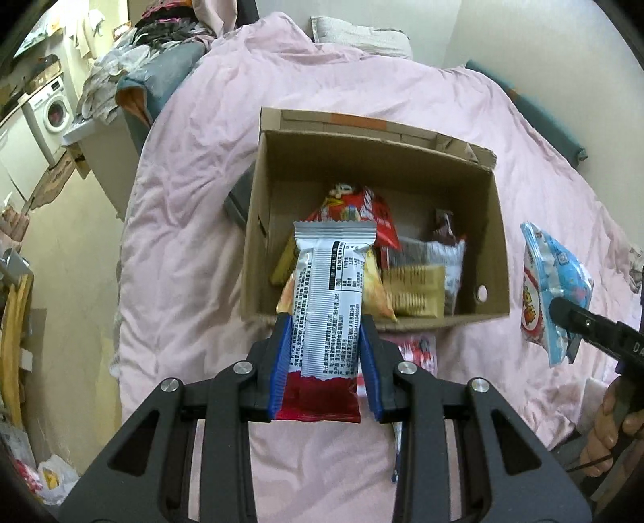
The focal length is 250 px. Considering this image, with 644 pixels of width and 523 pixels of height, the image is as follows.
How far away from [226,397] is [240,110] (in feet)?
1.80

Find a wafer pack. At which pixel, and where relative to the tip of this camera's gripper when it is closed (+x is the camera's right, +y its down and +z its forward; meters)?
(414, 290), offset (0.105, 0.002, 0.140)

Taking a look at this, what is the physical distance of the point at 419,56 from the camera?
1160 millimetres

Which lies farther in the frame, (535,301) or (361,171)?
(361,171)

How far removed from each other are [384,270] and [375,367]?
210mm

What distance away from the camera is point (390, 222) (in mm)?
283

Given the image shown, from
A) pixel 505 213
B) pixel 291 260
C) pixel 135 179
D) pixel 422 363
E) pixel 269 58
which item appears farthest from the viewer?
pixel 269 58

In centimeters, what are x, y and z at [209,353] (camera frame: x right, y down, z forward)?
(-12.5, 10.3, 23.7)

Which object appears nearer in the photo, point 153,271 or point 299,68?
point 153,271

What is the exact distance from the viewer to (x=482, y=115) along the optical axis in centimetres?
68.8

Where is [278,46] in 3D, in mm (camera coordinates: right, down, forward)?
(-161, -759, 638)

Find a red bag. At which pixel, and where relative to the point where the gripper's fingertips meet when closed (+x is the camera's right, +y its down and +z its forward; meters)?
(378, 213), offset (0.065, -0.088, 0.153)

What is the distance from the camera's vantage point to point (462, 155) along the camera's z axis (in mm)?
314

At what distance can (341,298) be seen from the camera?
0.11m

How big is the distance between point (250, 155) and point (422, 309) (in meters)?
0.39

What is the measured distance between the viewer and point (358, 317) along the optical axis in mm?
110

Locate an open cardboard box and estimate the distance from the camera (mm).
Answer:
(497, 225), 247 mm

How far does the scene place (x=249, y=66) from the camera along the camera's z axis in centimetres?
54.1

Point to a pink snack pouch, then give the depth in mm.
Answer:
[418,350], 212 mm

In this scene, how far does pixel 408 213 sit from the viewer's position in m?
0.33

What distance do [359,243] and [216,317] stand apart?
8.66 inches
